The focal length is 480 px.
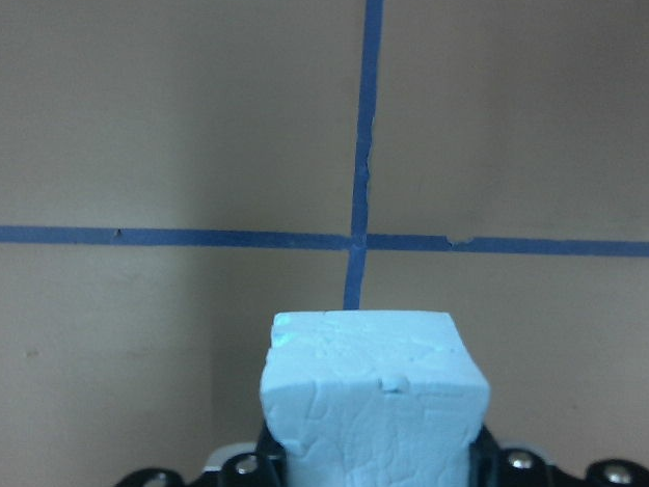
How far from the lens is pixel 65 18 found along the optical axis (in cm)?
25.1

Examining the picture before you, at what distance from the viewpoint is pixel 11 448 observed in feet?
0.968

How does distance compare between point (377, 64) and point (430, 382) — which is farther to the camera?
point (377, 64)

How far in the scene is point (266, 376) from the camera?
130 mm

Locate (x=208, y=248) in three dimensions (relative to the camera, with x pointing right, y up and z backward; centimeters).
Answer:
(-6.7, -0.3, -27.8)

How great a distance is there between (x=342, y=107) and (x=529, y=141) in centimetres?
10.9

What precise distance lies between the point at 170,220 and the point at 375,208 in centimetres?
11.7

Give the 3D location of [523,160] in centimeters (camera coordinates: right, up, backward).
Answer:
(11.5, 4.8, -27.8)

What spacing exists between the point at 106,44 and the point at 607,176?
0.954 ft

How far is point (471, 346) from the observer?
0.298 m

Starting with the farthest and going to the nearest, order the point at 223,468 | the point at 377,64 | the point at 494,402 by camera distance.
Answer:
the point at 494,402, the point at 377,64, the point at 223,468

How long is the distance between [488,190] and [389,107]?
0.247 ft

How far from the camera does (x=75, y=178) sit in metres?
0.267

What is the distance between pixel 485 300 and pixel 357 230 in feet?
0.296

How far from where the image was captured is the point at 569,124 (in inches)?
10.82

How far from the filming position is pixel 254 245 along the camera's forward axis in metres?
0.279

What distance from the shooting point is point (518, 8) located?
262mm

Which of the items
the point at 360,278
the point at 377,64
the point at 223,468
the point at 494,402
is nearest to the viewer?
the point at 223,468

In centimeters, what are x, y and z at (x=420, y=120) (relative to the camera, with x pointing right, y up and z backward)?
(5.4, 6.9, -27.0)

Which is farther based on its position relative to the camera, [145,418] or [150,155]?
[145,418]

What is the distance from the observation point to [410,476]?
106 millimetres

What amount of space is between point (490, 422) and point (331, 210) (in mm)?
172

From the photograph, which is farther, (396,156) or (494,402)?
(494,402)
